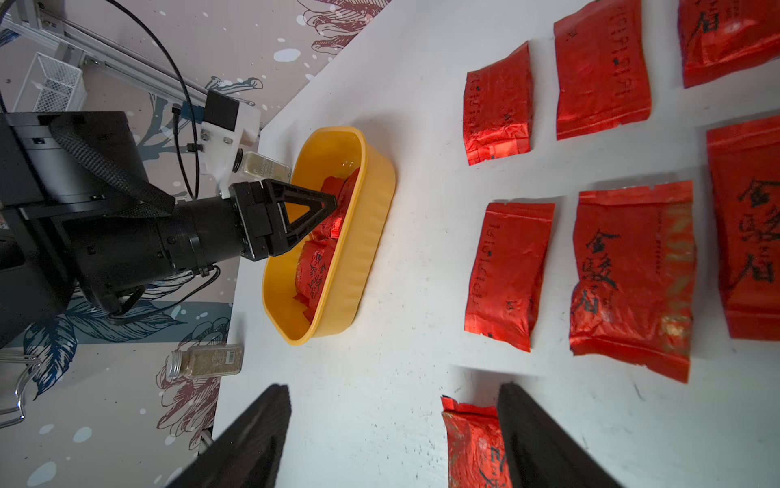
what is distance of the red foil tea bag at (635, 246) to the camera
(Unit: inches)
6.1
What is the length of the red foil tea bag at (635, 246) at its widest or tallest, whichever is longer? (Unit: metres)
0.097
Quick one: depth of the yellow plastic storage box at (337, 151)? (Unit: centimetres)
39.6
